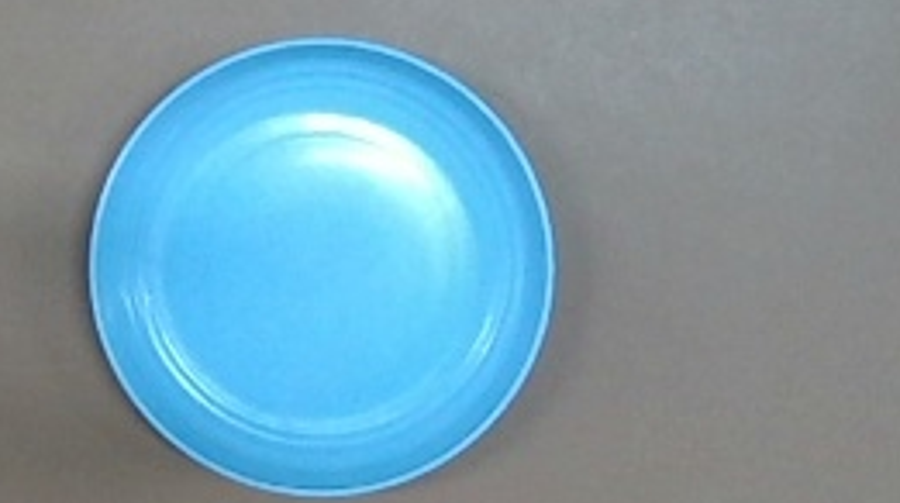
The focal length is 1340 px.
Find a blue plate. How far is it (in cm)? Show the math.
Pixel: (322, 270)
Edges: (160, 105), (484, 429)
Size in pixels = sqrt((484 - 160)^2 + (429 - 105)^2) = 458 px
Actual size: about 19.7 cm
Depth = focal length * actual size / size in pixels = 1340 * 19.7 / 458 = 57.6 cm
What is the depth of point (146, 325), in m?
0.59
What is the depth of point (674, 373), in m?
0.59
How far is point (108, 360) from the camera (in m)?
0.60
